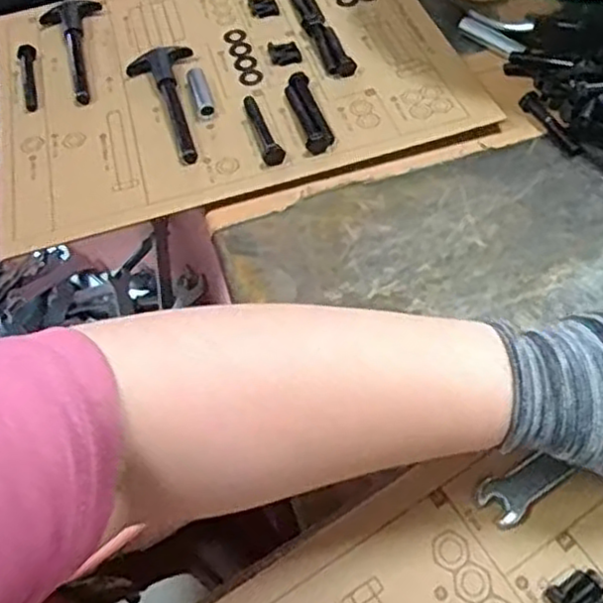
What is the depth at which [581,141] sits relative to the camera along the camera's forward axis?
519 mm

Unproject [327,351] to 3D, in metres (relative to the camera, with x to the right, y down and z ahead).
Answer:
(0.010, 0.018, 0.285)

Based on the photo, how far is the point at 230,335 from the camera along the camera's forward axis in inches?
10.83

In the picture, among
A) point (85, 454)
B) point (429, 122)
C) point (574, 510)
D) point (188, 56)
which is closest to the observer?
point (85, 454)

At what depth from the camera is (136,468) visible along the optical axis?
0.861 feet

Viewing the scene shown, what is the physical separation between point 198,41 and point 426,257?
29.9cm

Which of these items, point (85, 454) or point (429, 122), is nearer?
point (85, 454)

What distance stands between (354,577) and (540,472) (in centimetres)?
10.5

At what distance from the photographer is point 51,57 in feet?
2.001

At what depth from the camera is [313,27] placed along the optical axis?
598mm

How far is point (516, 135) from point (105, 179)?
12.22 inches

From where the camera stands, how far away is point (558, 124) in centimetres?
51.9

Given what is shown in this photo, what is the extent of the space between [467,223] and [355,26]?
0.233 m

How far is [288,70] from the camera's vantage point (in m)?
0.574

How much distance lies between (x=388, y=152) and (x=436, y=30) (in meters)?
0.154

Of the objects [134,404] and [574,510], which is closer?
[134,404]

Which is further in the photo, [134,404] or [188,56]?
[188,56]

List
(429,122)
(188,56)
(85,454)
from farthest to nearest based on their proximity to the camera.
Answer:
(188,56) > (429,122) > (85,454)

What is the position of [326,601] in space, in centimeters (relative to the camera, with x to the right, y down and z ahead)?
(1.1, 13.4, 35.0)

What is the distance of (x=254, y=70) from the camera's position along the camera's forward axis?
0.582 meters

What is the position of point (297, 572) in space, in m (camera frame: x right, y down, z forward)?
(-0.002, 0.124, 0.356)

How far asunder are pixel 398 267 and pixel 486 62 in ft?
0.707

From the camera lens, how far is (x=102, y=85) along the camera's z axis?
584 millimetres
